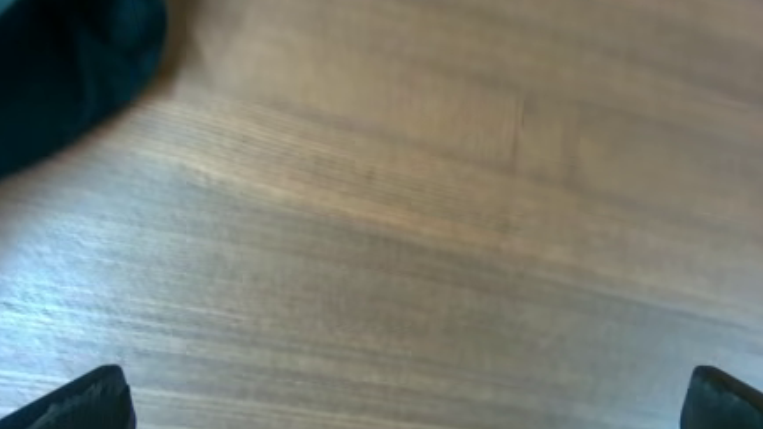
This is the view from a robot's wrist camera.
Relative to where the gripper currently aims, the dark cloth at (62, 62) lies 15.1 cm left and 1.5 cm up.
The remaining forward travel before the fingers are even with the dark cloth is 17.3 cm.
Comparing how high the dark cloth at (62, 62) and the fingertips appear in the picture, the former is higher.
